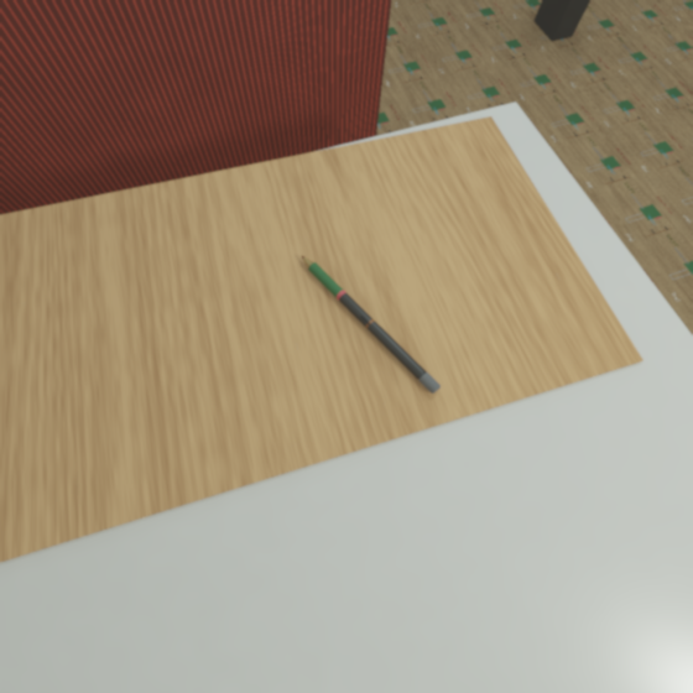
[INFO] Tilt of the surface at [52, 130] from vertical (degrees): 0
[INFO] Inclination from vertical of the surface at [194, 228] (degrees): 90
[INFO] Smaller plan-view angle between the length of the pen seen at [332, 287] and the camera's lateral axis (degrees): 48
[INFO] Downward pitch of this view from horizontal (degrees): 68
